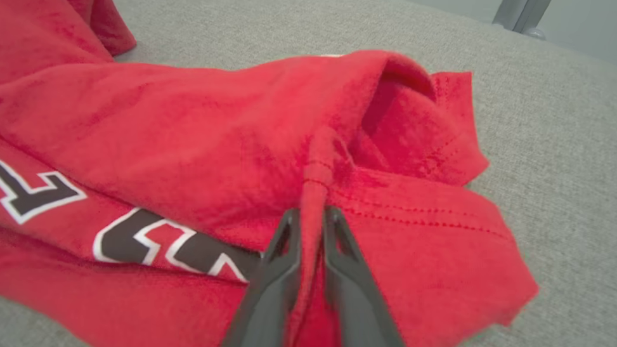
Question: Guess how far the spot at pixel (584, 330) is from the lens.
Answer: 10.8 centimeters

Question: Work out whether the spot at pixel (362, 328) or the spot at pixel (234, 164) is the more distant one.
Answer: the spot at pixel (234, 164)

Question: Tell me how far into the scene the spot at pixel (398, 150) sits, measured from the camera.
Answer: 13.1 centimeters

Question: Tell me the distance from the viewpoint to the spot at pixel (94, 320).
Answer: 10.7 centimeters

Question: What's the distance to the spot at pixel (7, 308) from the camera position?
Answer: 11.6 centimeters

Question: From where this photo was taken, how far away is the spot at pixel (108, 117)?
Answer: 12.9 centimeters

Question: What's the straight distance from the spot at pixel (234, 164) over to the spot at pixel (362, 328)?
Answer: 6.9 centimeters

